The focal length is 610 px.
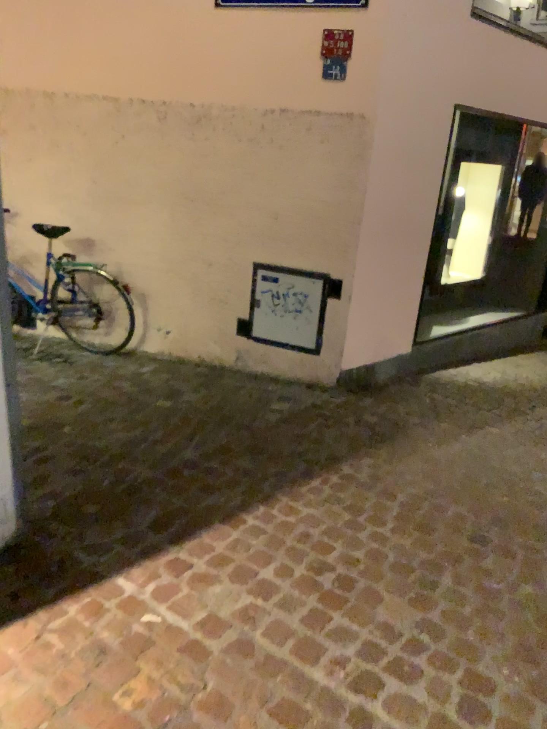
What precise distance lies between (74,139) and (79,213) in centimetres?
51

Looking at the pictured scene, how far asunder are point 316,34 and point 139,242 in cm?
179

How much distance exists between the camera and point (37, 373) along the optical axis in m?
4.06

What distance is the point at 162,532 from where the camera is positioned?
2289mm

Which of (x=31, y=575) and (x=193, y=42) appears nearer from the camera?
(x=31, y=575)

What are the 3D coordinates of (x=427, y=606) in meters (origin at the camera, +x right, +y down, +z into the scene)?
(0.52, 0.83, 2.03)

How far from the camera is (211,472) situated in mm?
2785

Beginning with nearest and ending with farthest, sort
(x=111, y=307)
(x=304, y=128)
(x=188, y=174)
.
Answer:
(x=304, y=128)
(x=188, y=174)
(x=111, y=307)

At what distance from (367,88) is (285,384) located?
1875 millimetres

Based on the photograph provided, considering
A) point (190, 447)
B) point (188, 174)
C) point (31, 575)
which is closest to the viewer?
point (31, 575)

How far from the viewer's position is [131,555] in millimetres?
2135

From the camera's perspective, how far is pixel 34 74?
430 centimetres

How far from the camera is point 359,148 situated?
3.54 m

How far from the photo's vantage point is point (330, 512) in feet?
8.36

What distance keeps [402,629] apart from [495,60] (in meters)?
3.66

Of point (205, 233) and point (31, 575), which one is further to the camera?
point (205, 233)

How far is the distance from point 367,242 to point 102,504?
2235mm

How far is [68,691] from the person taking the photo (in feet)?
5.10

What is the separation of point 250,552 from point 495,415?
2257 mm

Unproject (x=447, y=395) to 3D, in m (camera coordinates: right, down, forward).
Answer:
(1.20, 0.27, 4.16)

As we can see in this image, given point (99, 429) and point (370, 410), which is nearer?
point (99, 429)

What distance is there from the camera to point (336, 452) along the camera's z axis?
10.2 feet

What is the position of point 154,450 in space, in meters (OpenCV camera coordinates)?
(-0.58, 0.46, 2.97)
